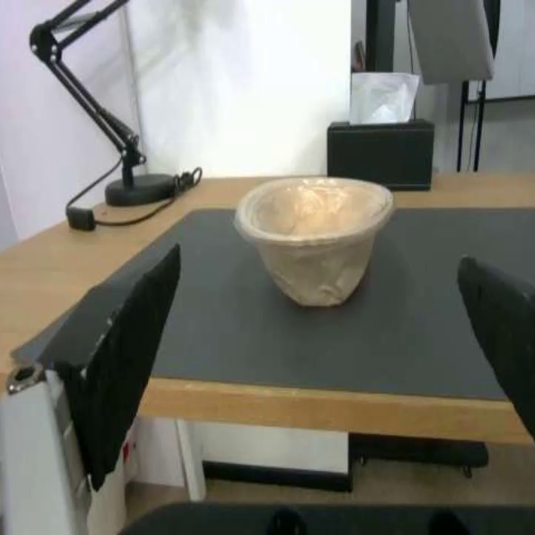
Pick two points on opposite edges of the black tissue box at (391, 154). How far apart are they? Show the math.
True size ≈ 19.4 cm
Edge pixels: (328, 154), (432, 154)
Size in pixels = 432 − 328 = 104 px
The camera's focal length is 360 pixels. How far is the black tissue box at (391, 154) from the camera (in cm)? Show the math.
Distance = focal length × true size / size in pixels = 360 × 19.4 / 104 = 67.2 cm
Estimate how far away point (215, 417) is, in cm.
27.9
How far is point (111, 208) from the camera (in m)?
0.703
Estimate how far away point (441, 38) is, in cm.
182.3
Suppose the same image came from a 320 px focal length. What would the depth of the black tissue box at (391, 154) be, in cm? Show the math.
Distance = focal length × true size / size in pixels = 320 × 19.4 / 104 = 59.7 cm
